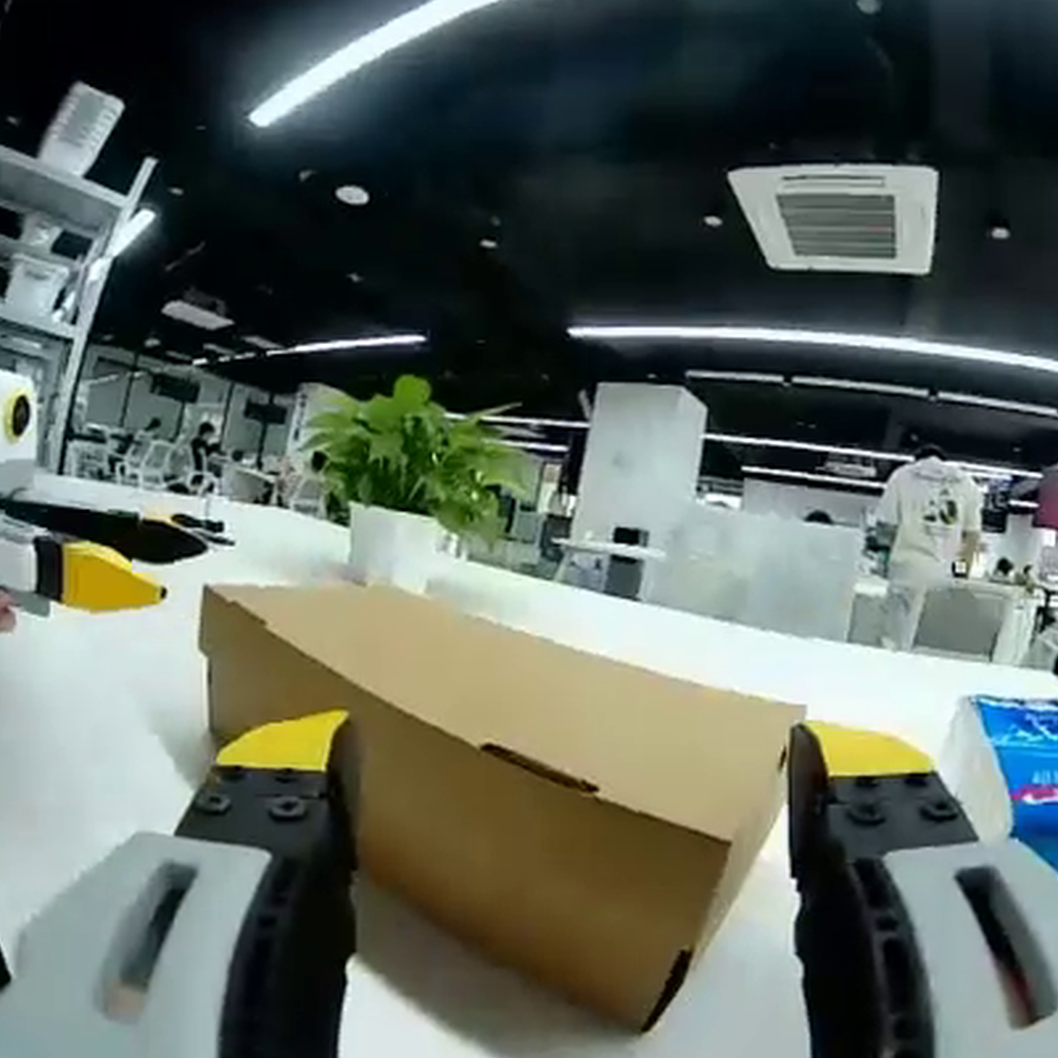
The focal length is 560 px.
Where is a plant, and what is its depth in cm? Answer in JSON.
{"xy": [397, 452], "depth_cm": 78.3}
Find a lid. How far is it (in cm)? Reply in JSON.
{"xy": [660, 745], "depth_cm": 17.7}
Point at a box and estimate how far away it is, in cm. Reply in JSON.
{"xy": [573, 808], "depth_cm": 13.6}
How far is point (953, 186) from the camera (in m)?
1.83
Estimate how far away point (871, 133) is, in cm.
174.7
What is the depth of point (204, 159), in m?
2.58
